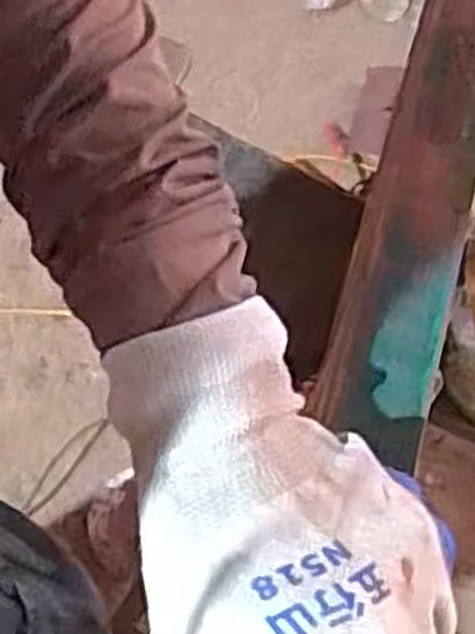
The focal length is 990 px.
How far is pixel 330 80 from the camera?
64.69 inches

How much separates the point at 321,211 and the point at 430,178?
381mm

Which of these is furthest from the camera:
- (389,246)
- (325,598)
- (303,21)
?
(303,21)

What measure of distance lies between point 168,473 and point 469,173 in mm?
180

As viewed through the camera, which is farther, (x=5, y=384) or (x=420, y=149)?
(x=5, y=384)

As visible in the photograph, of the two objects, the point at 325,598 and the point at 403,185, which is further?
the point at 403,185

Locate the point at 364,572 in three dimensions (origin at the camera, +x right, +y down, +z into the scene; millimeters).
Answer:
(37, 74, 290)

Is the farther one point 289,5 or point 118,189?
point 289,5

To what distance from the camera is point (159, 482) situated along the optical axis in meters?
0.31

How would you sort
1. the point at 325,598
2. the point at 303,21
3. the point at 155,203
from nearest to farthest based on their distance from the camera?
1. the point at 325,598
2. the point at 155,203
3. the point at 303,21

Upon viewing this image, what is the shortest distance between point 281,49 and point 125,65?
1.40 meters

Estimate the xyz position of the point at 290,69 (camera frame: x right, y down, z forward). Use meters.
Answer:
(0.089, -0.417, 1.653)

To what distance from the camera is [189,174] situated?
0.33 metres

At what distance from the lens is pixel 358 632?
0.28 metres

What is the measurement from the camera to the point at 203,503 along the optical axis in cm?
30.1

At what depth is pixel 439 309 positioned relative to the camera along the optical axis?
366mm

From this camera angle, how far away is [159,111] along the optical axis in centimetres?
32.6

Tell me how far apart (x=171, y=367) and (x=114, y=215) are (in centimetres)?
5.2

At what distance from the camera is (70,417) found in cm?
137.1

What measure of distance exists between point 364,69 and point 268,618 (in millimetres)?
1491

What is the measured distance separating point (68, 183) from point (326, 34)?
56.98 inches

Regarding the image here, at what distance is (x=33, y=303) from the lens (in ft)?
4.93

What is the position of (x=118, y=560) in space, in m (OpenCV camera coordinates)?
(-0.155, 0.316, 1.304)
